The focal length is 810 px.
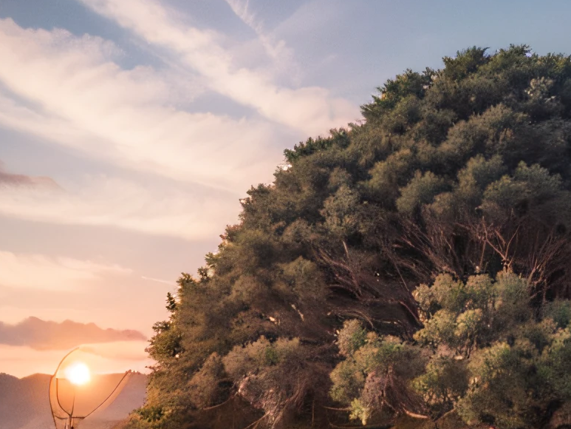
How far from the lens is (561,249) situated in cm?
2703

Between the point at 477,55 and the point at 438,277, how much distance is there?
1029 cm

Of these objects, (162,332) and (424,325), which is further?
(162,332)

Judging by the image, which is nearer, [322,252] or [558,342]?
[558,342]

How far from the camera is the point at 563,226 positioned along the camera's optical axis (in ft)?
89.1

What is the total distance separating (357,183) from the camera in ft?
96.1

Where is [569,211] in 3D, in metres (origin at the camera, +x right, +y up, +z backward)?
(9.18, 0.15, -25.17)

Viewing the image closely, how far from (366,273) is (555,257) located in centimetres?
683

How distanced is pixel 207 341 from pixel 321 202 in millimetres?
6874

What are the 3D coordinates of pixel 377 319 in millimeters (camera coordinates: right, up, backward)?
(3482, -3953, -30393)

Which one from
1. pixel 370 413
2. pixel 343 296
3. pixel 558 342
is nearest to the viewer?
pixel 558 342

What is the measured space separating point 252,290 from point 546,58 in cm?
1391

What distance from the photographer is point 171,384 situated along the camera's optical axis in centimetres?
3218

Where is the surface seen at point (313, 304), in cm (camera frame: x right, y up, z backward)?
(103, -322, -2920)

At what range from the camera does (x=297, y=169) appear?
101 ft

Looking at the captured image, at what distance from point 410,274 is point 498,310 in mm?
7096

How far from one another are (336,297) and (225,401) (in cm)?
579

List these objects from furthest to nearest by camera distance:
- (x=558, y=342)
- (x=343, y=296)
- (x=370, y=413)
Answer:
1. (x=343, y=296)
2. (x=370, y=413)
3. (x=558, y=342)

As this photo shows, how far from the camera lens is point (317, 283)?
28149mm

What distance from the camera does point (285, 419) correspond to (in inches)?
1242

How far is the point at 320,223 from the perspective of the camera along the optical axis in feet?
94.2

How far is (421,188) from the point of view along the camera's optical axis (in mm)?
26480

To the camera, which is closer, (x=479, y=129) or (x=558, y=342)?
(x=558, y=342)
